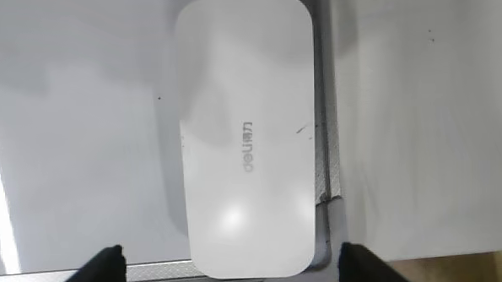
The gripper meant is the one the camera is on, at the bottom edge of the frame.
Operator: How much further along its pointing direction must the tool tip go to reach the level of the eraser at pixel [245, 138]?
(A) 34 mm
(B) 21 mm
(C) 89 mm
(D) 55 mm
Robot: (C)
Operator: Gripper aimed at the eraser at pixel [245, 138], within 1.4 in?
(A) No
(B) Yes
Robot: (B)
